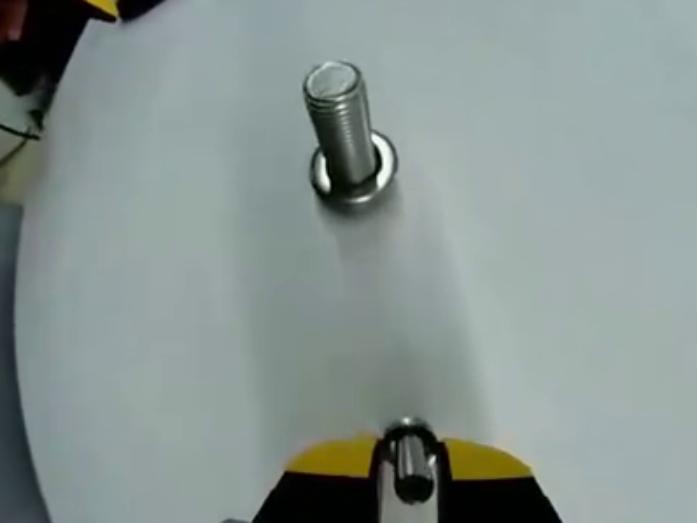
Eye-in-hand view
point (449,160) observed depth - 0.16 m
point (86,341)-point (690,438) closer to camera - Point (690,438)
the large bolt at (349,135) depth - 0.12 m
est. distance point (690,438) to the large bolt at (349,135) - 0.21 m
farther of point (498,102) and point (529,278) - Point (498,102)
camera depth of point (149,341) - 0.16 m
